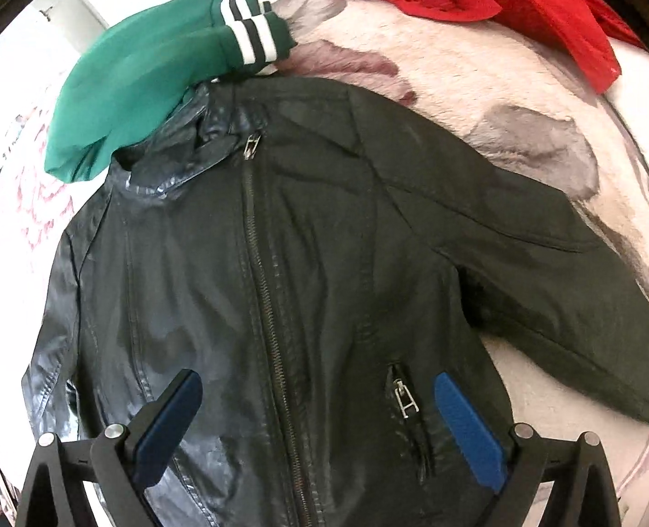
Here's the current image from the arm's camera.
The distance between the lens and the long metal zip @ <265, 297> is 188 millimeters.
The distance between the lens and the point at <213, 109> is 230 millimeters.
The distance between the lens and the point at <260, 418> is 168 millimeters.
